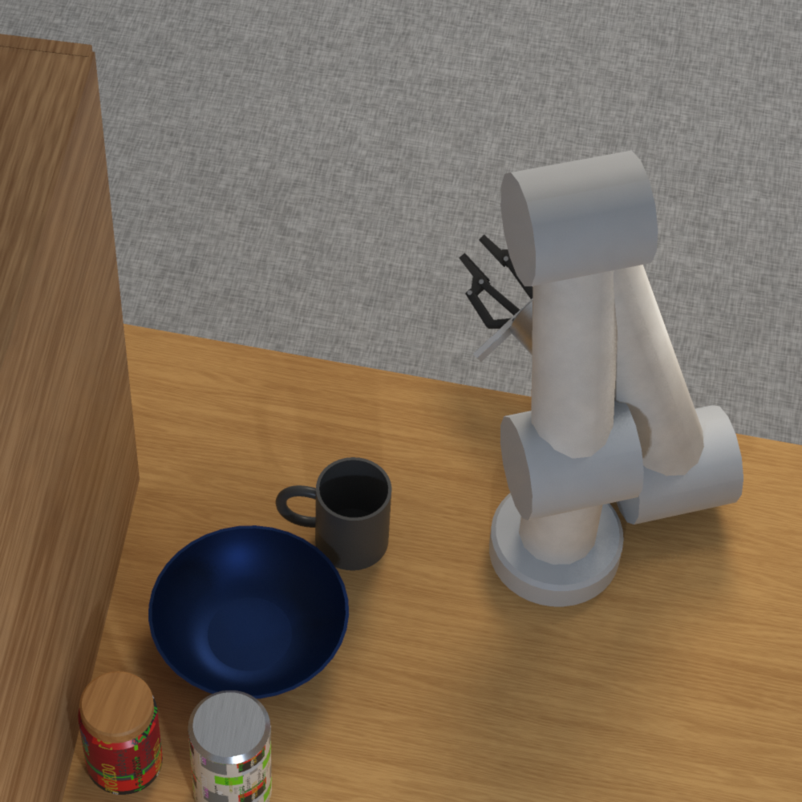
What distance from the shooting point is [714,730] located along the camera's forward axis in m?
1.929

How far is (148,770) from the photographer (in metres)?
1.852

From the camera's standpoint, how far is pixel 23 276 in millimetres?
1483

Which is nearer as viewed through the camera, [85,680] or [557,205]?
[557,205]

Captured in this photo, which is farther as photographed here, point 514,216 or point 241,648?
point 241,648

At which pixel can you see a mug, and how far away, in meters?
[346,512], 2.042 meters

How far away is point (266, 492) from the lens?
205.5cm

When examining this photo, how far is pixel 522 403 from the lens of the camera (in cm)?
212.6

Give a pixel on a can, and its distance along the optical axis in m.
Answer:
(230, 749), 1.766 m

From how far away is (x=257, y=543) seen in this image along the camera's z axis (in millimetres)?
1985

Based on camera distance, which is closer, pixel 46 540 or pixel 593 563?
pixel 46 540

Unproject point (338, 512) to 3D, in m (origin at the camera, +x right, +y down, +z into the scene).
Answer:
(-0.058, 0.102, 2.041)

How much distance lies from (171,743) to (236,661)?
9.4 cm

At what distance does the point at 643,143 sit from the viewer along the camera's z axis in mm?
3379

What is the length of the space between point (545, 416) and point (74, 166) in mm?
471

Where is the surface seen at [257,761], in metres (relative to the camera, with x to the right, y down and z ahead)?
(-0.115, 0.289, 1.781)

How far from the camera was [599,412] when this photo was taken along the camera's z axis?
1834 mm

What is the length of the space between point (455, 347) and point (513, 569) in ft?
3.880

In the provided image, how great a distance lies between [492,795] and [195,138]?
1.684 metres
